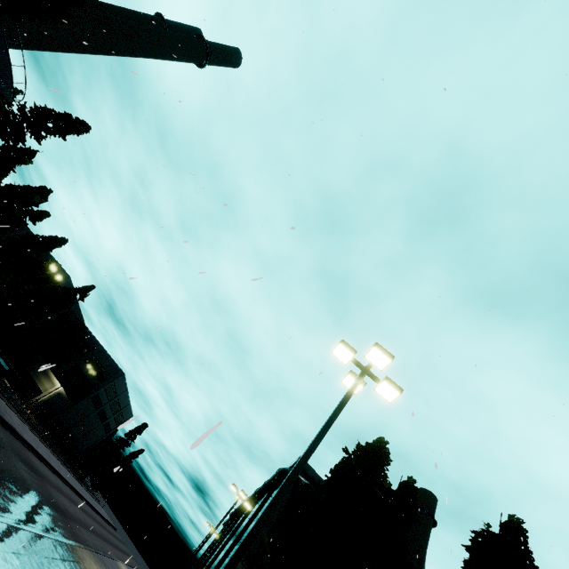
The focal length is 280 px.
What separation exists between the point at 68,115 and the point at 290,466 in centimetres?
4154

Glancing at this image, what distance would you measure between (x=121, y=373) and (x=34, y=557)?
185 ft

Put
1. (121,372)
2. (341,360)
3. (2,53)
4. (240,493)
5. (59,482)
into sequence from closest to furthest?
(341,360)
(240,493)
(2,53)
(59,482)
(121,372)

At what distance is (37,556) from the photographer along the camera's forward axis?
1148 cm

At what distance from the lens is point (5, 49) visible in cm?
2572

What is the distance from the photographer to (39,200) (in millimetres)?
46125

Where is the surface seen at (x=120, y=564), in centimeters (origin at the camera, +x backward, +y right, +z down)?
(-3462, -1996, 3414)

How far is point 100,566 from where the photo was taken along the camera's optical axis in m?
22.2

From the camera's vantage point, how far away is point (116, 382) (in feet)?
202

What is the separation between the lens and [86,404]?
5803cm

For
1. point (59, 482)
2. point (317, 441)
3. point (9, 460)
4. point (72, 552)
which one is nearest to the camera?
point (317, 441)

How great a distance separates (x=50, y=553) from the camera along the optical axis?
13.2 meters

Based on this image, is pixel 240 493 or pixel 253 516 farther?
pixel 253 516

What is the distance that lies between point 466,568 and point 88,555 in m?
25.0

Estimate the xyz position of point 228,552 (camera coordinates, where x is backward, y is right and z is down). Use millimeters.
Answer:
(-29406, -5835, 27706)

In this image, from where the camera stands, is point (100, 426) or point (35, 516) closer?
point (35, 516)

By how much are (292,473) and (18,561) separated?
35.3 ft

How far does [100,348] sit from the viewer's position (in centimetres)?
6334

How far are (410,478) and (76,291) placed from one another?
48.2 meters

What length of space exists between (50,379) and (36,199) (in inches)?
1199

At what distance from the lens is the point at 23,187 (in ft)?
146

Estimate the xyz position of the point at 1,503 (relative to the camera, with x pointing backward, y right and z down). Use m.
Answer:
(-12.45, -12.39, 9.59)

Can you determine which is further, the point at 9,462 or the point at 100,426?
the point at 100,426
